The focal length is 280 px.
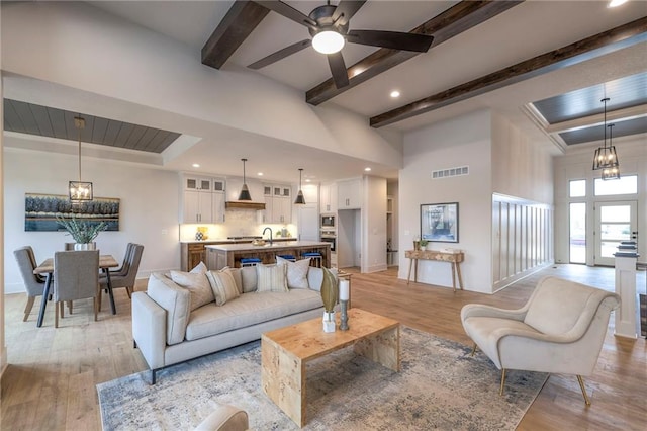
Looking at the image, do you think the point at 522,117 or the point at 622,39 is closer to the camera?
the point at 622,39

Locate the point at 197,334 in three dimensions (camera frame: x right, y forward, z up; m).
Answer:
(-1.19, 2.63, -1.12)

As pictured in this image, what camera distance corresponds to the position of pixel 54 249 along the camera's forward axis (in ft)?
19.5

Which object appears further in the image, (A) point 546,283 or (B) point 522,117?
(B) point 522,117

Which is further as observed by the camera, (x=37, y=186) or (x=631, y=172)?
(x=631, y=172)

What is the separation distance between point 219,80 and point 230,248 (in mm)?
3016

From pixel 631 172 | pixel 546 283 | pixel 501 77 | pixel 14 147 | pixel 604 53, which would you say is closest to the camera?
pixel 546 283

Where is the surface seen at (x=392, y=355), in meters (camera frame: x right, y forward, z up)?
(0.65, 2.61, -1.31)

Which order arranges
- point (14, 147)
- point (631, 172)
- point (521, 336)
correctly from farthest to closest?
point (631, 172) > point (14, 147) > point (521, 336)

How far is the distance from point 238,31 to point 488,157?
15.7 feet

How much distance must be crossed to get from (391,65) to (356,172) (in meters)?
3.83

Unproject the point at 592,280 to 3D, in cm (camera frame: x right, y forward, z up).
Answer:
(627, 648, -152)

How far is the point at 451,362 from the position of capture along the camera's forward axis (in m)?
2.76

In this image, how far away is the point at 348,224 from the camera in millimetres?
8953

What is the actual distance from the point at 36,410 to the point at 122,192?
226 inches

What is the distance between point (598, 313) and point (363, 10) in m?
3.43

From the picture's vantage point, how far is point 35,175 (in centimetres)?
578

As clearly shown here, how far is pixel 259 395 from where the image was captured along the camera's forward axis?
226 cm

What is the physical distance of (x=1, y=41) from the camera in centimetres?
238

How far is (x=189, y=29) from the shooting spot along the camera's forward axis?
3148mm

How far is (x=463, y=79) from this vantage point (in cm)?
427

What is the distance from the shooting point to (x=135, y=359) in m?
2.84

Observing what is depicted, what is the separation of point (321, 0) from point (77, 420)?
4.02m
